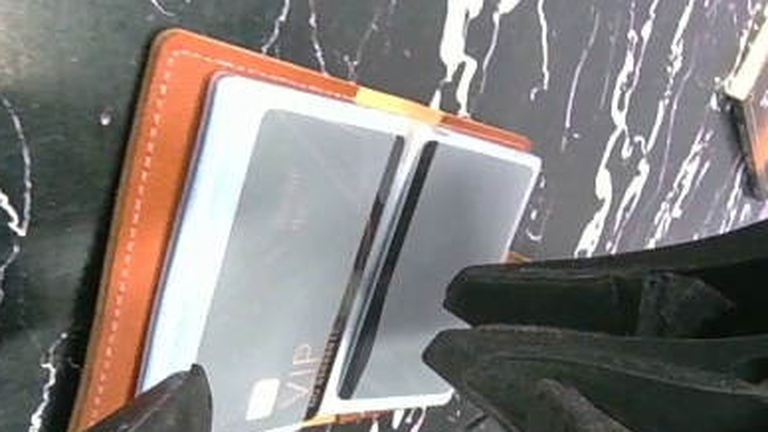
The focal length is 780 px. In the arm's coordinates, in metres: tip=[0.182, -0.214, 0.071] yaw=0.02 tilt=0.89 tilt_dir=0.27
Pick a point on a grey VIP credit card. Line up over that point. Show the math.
Grey VIP credit card: at (280, 224)
Spot straight below the gripper: (206, 288)
Offset right in the image: about 0.022 m
Offset up in the image: about 0.007 m
Image right, in the arm's axes = (cos(yaw), sin(yaw)) = (cos(0.02), sin(0.02)) = (1.000, 0.020)
Image up, in the arm's axes = (-sin(yaw), cos(yaw)) = (-0.020, 1.000)
Move = offset right * image right + offset up * image up = 0.022 * (1.000, 0.020) + 0.007 * (-0.020, 1.000) = (0.022, 0.007) m
Target = tip + move = (0.182, -0.214) + (0.022, 0.007) = (0.204, -0.207) m
Length of the move = sqrt(0.022^2 + 0.007^2) = 0.023 m
Lined up before the move (within 0.02 m)? 0.023 >= 0.02, so no
